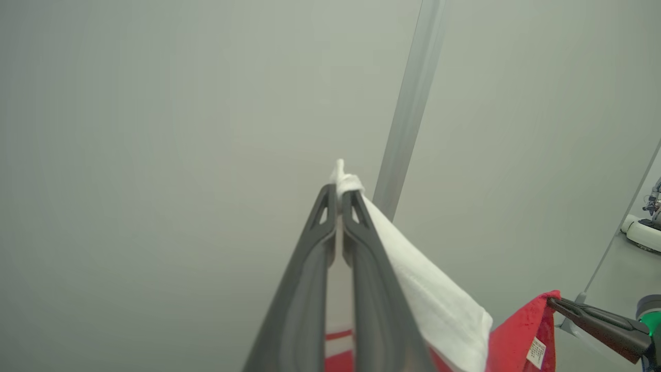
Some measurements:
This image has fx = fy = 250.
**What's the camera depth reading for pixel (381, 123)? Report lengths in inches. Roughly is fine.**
That's 21 in.

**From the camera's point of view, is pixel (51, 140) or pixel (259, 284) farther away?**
That's pixel (259, 284).

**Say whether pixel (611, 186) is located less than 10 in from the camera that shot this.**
no

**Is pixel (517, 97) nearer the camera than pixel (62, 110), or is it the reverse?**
Pixel (62, 110) is the nearer one.

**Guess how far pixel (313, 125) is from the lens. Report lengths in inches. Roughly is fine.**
Close to 19 in.

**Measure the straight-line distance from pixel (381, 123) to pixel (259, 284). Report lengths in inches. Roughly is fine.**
About 17 in.

